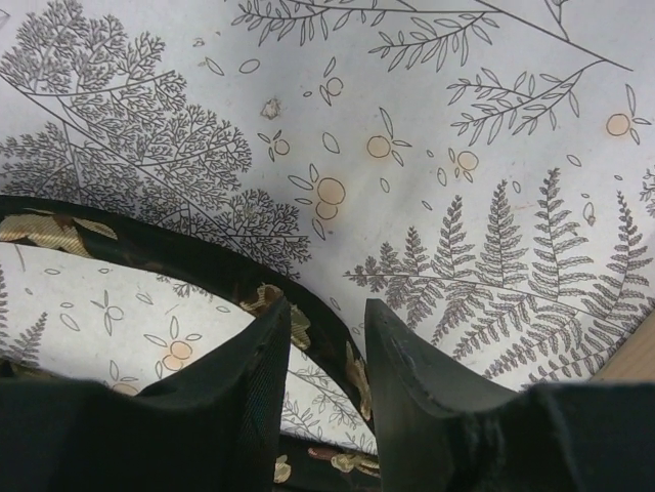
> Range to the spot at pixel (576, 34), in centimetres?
Around 15.0 cm.
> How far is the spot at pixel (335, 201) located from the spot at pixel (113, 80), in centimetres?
Around 8.9 cm.
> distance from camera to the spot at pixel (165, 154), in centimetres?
Around 16.4 cm.
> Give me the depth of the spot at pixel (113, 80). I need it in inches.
Around 6.1 in.
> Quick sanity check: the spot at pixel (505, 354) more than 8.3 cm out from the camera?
Yes.
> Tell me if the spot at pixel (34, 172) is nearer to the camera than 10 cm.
No.
